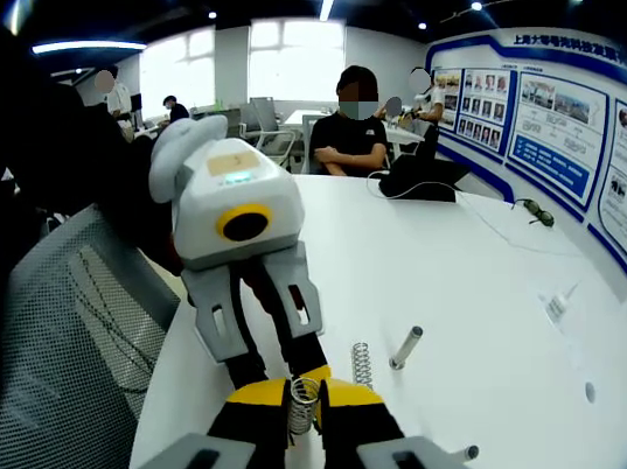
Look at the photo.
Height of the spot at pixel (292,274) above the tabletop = 0.111 m
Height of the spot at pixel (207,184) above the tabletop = 0.181 m
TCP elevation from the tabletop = 0.090 m
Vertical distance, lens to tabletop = 0.217 m
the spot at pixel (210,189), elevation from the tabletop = 0.179 m
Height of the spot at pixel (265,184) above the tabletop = 0.178 m
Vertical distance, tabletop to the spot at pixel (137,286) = 0.042 m
